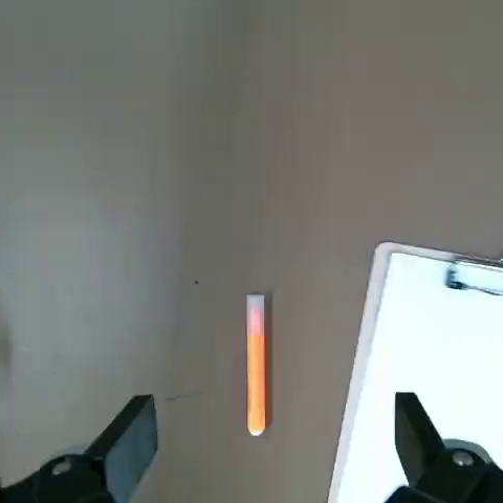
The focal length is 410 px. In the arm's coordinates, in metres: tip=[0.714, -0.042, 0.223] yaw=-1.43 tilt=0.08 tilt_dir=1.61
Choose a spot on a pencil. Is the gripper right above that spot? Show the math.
Pencil: at (255, 364)
Where the gripper would land: (312, 287)
Error right in the image ≈ -0.054 m
Error up in the image ≈ -0.071 m
Image right, in the arm's axes = (cos(yaw), sin(yaw)) = (cos(-1.43), sin(-1.43)) = (0.140, -0.990)
Image up, in the arm's axes = (-sin(yaw), cos(yaw)) = (0.990, 0.140)
Move = error right × image right + error up × image up = -0.054 × (0.140, -0.990) + (-0.071) × (0.990, 0.140) = (-0.078, 0.044) m
New position = tip + move = (0.714, -0.042) + (-0.078, 0.044) = (0.636, 0.002) m
Distance to move = √((-0.078)² + 0.044²) = 0.090 m
Lined up (within 0.02 m)? 0.090 ≥ 0.02, so no
